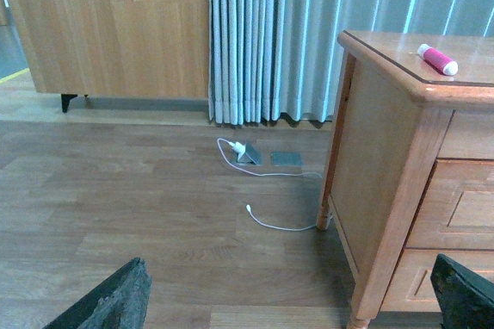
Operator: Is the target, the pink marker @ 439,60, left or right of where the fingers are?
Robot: right
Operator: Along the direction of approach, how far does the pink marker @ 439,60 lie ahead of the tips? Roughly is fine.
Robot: about 0.37m
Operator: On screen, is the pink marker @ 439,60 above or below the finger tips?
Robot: above
